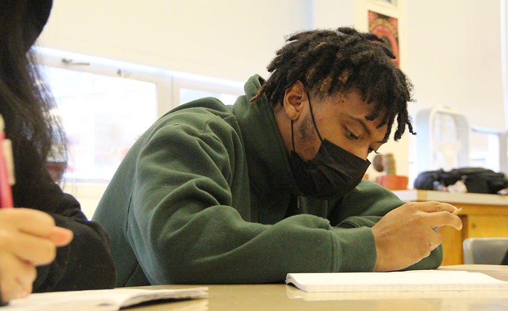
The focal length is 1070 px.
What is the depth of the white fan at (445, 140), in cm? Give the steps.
Opposite edges: (442, 107), (442, 168)
True size ≈ 24.0 cm
Apparent size = 168 - 107 = 61 px
Depth = focal length * true size / apparent size = 1070 * 24.0 / 61 = 421.0 cm
